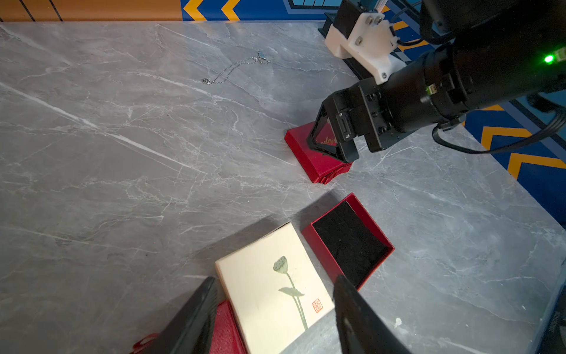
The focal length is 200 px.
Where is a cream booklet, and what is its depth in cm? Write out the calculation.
Pixel: (278, 295)
Edges: (234, 313), (315, 270)
Apparent size = √((315 - 234)² + (313 - 270)²) = 92 px
Actual size ≈ 8.5 cm
Distance from the camera = focal length × actual size / apparent size = 200 × 8.5 / 92 = 18.5 cm
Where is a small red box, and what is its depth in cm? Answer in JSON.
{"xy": [311, 235], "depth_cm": 24.4}
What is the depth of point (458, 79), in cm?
14.6
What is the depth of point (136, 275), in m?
0.196
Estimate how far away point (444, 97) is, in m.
0.155
